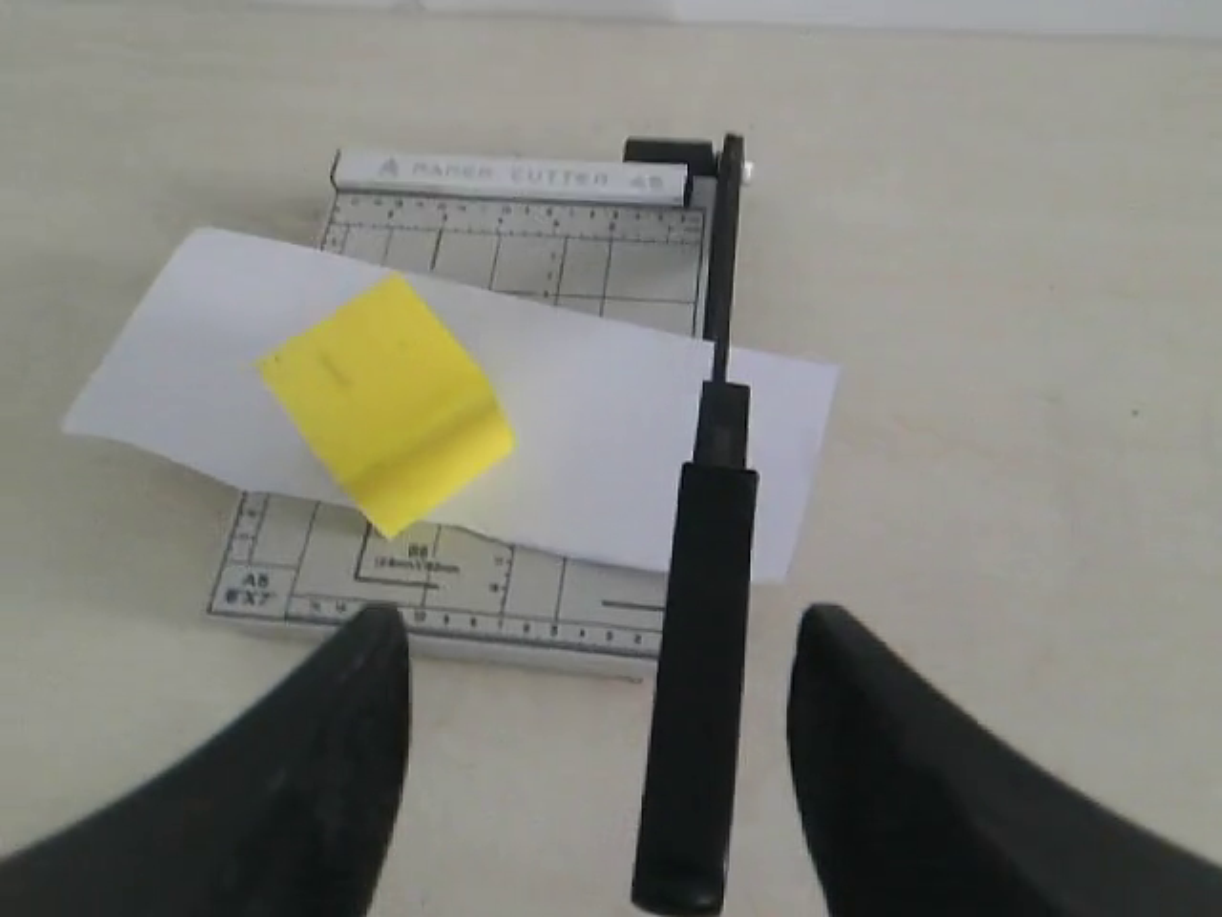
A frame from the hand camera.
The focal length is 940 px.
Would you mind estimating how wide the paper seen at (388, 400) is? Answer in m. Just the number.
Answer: 0.062
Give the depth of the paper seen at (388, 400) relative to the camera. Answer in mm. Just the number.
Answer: 327
